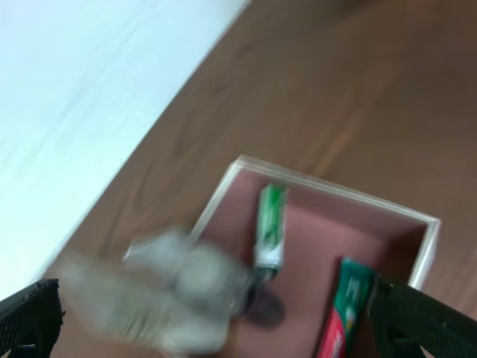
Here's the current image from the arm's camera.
**Question:** Tell me whether the container at (330, 189) needs to go down or up in the image to reach the red-green toothpaste carton at (344, 310).
1: up 2: down
**Answer:** 2

**Question:** Relative to the gripper, is the green tube at (270, 228) on the right or the left in this photo?
1: right 2: left
**Answer:** 1

**Question:** From the camera's view, does the green tube at (270, 228) sit to the right or to the left of the red-green toothpaste carton at (344, 310)?
1: left 2: right
**Answer:** 1

**Question:** in this photo, which way does the container at (330, 189) have to slide to end up at the blurred grey-white crumpled packet at (177, 291): right or left?
1: left 2: right
**Answer:** 1

